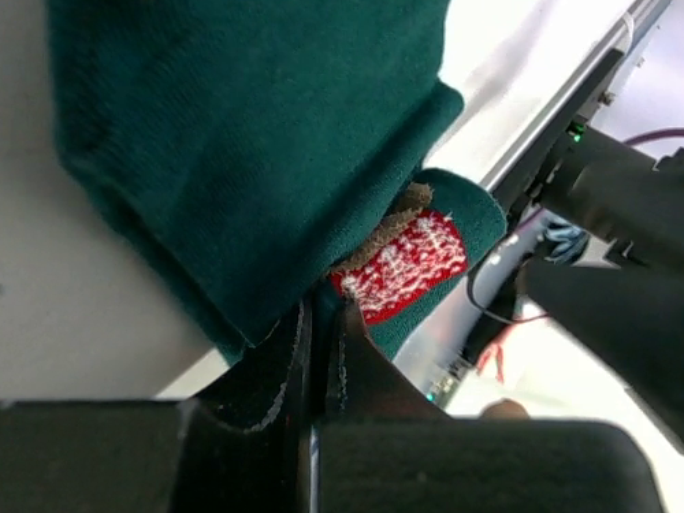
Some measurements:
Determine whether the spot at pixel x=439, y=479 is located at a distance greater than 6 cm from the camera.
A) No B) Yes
A
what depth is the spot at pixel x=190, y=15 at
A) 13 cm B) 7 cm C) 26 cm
B
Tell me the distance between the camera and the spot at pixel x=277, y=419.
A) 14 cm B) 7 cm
B
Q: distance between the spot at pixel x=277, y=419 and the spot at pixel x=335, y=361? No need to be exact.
3 cm.
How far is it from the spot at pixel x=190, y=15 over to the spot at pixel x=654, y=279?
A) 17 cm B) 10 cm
A
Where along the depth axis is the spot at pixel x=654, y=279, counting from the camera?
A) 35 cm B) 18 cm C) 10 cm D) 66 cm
B
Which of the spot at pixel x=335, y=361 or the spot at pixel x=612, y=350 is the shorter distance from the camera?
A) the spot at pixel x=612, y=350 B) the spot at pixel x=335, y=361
B
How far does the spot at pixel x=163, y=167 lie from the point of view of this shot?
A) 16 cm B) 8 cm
B
